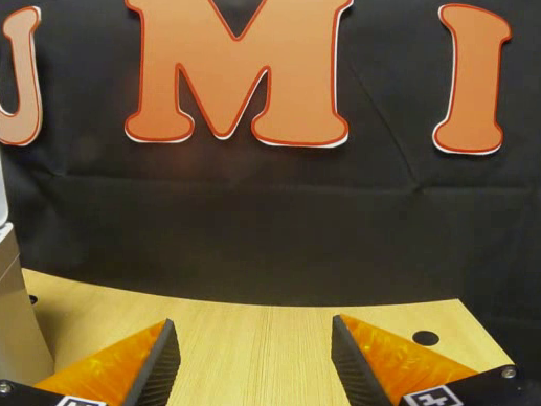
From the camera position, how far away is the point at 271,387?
438mm

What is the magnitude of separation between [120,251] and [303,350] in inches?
15.95

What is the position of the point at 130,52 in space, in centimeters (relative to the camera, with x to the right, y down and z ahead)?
(-22.3, -27.3, 45.3)

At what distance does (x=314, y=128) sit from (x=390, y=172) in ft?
0.50

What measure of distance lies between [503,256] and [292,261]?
0.47 meters

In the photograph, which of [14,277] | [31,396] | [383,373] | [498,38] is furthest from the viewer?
[498,38]

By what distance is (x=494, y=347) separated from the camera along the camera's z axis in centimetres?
47.9

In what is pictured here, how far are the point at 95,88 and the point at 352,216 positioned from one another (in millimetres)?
504

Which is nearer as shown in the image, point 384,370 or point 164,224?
point 384,370

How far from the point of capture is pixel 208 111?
19.12 inches

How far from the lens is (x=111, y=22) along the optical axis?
1.421ft

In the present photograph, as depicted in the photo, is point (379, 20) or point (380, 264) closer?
point (379, 20)

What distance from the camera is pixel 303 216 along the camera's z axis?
0.56m

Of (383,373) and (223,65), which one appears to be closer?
(383,373)

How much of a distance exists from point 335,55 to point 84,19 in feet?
1.43

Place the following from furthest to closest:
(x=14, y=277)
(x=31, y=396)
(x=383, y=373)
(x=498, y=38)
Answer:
1. (x=498, y=38)
2. (x=14, y=277)
3. (x=383, y=373)
4. (x=31, y=396)

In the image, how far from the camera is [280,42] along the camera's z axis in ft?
1.45

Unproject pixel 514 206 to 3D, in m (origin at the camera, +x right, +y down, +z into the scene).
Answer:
(0.495, 0.020, 0.546)

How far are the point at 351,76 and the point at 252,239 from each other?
34.8cm

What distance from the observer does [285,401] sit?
409mm

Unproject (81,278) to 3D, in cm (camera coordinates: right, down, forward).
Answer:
(-41.9, 20.3, 64.9)

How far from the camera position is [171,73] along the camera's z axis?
462 mm

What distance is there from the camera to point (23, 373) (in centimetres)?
27.7
